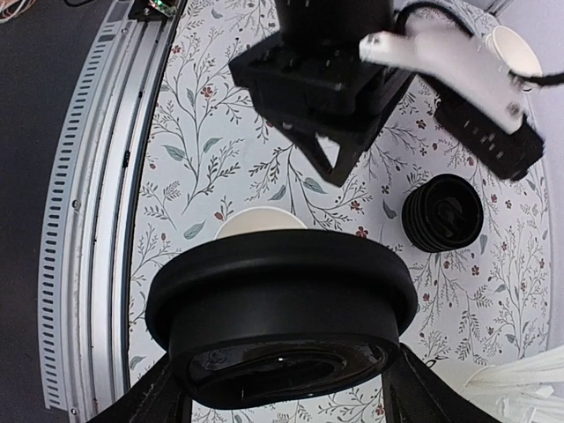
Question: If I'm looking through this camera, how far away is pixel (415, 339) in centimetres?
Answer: about 34.9 cm

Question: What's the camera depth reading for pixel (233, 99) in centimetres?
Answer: about 37.2 cm

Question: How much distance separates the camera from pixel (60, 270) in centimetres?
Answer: about 30.0 cm

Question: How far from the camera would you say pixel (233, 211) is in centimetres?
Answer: about 34.7 cm

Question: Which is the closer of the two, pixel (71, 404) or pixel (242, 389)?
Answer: pixel (242, 389)

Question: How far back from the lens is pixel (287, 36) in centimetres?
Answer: about 12.6 cm

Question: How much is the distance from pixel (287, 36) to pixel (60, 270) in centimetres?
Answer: about 36.7 cm

